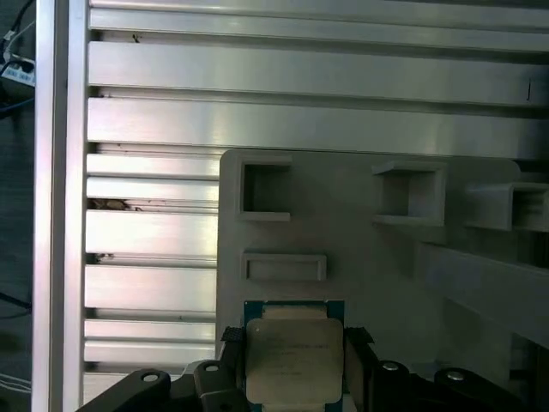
(1) What's the depth to the point at x=32, y=196 (cm)? No need to be exact.
Solution: 105
(2) What's the depth to the point at x=137, y=166 (cm)? No need to be exact.
Solution: 24
(3) What's the depth to the cpu seen at x=293, y=353 (cm)? No need to be exact.
Solution: 14
(4) What's the depth to the grey moulded plastic fixture tray seen at x=377, y=275 (cm)? No need to be exact.
Solution: 24
(5) What's the depth to the point at x=390, y=338 (cm)? No need to be exact.
Solution: 24
